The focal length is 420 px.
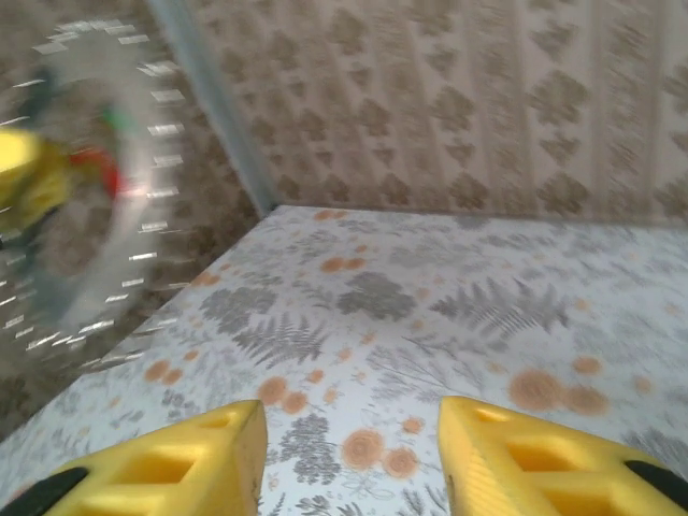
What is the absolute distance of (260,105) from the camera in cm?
83.6

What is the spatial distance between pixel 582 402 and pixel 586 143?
33.0 centimetres

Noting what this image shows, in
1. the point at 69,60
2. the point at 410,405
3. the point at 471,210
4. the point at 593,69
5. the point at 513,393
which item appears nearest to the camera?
the point at 69,60

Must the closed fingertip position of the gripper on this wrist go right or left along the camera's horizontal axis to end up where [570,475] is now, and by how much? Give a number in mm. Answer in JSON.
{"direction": "right", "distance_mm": 31}

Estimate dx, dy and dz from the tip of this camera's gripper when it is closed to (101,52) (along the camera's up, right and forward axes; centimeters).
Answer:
(12.0, -10.2, 7.7)

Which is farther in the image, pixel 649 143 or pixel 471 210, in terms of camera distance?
pixel 471 210

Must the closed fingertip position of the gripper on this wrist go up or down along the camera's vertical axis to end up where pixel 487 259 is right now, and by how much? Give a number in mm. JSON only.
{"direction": "up", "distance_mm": 33}

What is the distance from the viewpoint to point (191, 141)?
85.6 centimetres

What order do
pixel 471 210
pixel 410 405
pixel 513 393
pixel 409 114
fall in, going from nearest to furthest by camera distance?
1. pixel 513 393
2. pixel 410 405
3. pixel 409 114
4. pixel 471 210

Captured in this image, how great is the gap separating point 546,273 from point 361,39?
0.423m

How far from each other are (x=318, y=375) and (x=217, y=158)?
0.593m

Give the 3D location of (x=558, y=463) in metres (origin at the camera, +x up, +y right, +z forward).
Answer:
(-0.034, 0.035, 0.068)

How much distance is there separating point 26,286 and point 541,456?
213 mm

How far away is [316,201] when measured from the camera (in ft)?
3.031

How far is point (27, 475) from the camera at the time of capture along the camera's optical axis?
0.530 metres

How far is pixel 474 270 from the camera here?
21.93 inches

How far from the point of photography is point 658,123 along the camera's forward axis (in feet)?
1.543

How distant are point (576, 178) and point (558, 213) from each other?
0.062 m

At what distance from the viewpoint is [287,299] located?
0.647 m

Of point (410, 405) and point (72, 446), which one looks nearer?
point (410, 405)

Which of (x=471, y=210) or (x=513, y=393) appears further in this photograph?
(x=471, y=210)

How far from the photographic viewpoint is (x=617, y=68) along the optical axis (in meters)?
0.461

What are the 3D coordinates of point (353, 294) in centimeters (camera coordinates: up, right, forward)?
(-5.2, 0.9, 60.5)

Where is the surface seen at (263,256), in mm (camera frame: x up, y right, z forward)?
(2, -155, 785)

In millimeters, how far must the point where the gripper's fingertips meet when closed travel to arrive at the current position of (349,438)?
357

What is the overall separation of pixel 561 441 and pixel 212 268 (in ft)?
2.633

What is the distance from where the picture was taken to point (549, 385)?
394 millimetres
